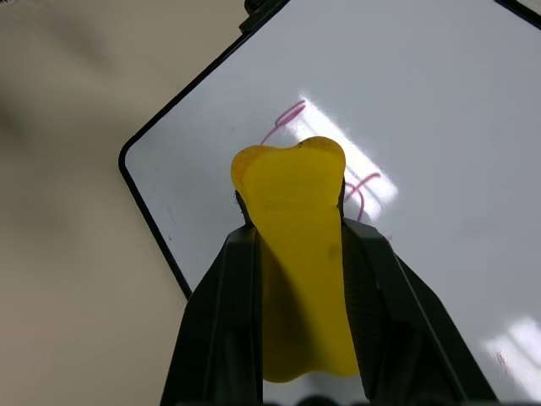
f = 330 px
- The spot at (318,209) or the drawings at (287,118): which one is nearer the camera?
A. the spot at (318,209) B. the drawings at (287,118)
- A
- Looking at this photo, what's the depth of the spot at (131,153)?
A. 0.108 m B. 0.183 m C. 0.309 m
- B
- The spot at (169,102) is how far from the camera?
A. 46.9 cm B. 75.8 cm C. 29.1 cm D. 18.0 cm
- D
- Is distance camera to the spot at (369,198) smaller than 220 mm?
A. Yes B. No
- A
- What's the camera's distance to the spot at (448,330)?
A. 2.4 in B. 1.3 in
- A
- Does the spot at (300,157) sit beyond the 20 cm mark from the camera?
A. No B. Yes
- A
